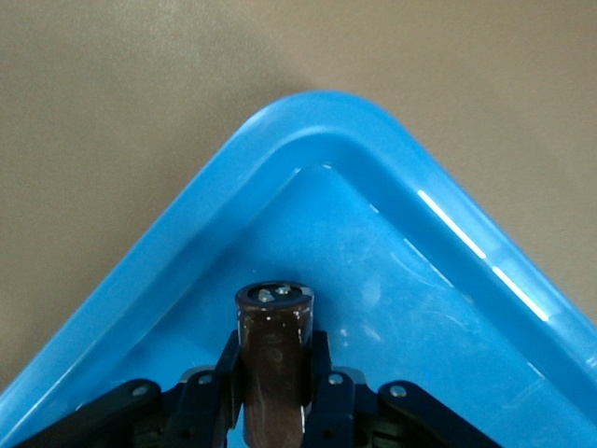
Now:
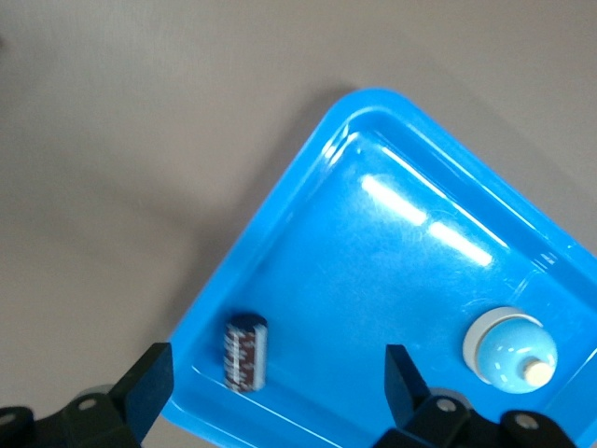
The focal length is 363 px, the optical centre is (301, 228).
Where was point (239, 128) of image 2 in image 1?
[124, 133]
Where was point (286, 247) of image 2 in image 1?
[179, 331]
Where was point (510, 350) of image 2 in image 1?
out of view
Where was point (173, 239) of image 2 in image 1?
[8, 289]
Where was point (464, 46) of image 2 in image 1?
[519, 47]
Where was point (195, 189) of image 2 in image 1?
[47, 219]
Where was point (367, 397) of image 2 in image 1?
out of view
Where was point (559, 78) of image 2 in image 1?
out of view
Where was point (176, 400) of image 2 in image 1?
out of view
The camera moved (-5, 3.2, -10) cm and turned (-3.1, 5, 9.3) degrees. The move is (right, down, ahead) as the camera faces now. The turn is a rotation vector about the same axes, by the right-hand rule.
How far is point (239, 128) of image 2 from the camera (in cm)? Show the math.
Match in image 1: (124, 133)
Lens distortion: small
Corrected for the turn = (124, 133) rotated by (3.1, -5, -9.3) degrees = (64, 141)
Parallax in x = 64 - 239 = -175 px
Pixels from centre = 64 - 301 = -237 px
Depth = (focal length * move right - pixels from centre * move ahead) / parallax = (363 * (-5) - (-237) * (-10)) / (-175) = (-1815 - 2370) / (-175) = -4185 / (-175) = 23.9 cm
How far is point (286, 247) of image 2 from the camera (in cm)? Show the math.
Match in image 1: (179, 331)
Lens distortion: small
Corrected for the turn = (179, 331) rotated by (3.1, -5, -9.3) degrees = (162, 334)
Parallax in x = 162 - 286 = -124 px
Pixels from centre = 162 - 301 = -139 px
Depth = (focal length * move right - pixels from centre * move ahead) / parallax = (363 * (-5) - (-139) * (-10)) / (-124) = (-1815 - 1390) / (-124) = -3205 / (-124) = 25.8 cm
